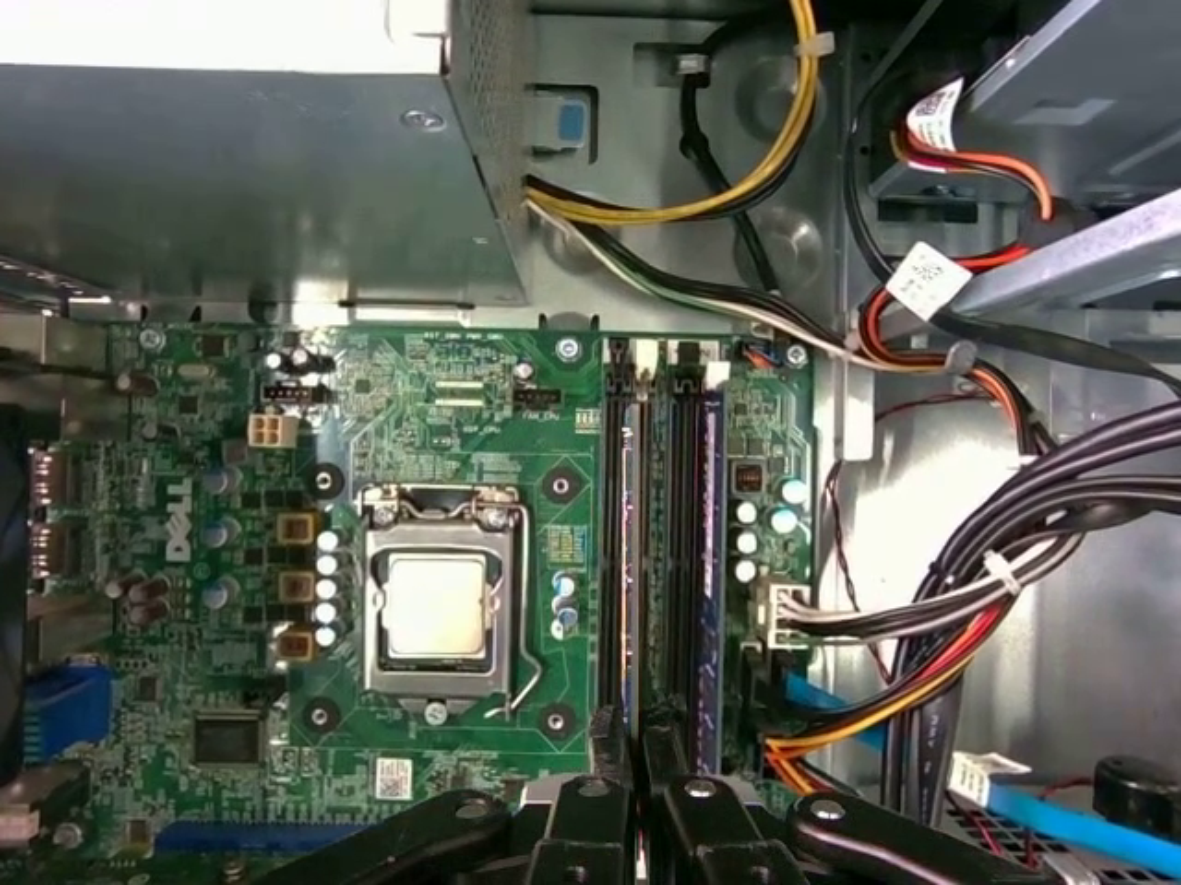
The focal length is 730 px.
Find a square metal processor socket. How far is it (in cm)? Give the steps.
Pixel: (436, 598)
Opposite edges: (434, 554), (434, 657)
Span in the image = 657 - 554 = 103 px
True span ~ 3.2 cm
Distance = focal length * true span / span in the image = 730 * 3.2 / 103 = 22.7 cm
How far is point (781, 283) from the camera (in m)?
0.247
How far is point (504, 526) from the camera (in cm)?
23.0
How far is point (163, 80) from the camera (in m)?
0.095
